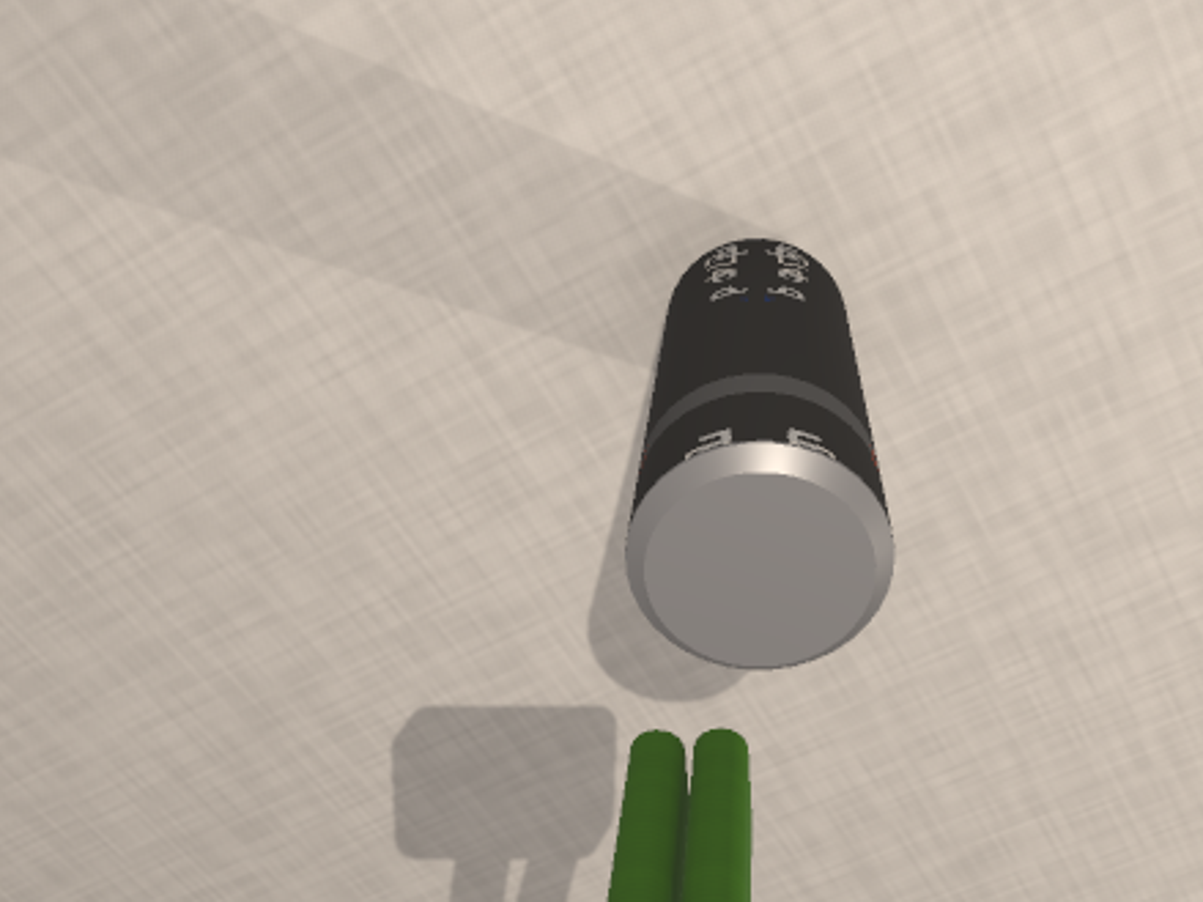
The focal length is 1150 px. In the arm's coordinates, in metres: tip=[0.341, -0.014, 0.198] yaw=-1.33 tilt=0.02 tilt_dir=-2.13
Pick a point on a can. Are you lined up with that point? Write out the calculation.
Can: at (757, 467)
Where the gripper would land: (729, 180)
Error right in the image ≈ 0.007 m
Error up in the image ≈ -0.019 m
Image right, in the arm's axes = (cos(yaw), sin(yaw)) = (cos(-1.33), sin(-1.33)) = (0.238, -0.971)
Image up, in the arm's axes = (-sin(yaw), cos(yaw)) = (0.971, 0.238)
Move = error right × image right + error up × image up = 0.007 × (0.238, -0.971) + (-0.019) × (0.971, 0.238) = (-0.017, -0.011) m
New position = tip + move = (0.341, -0.014) + (-0.017, -0.011) = (0.324, -0.025) m
Length of the move = √((-0.017)² + (-0.011)²) = 0.02025 m
Lined up (within 0.02 m)? 0.02025 ≥ 0.02, so no
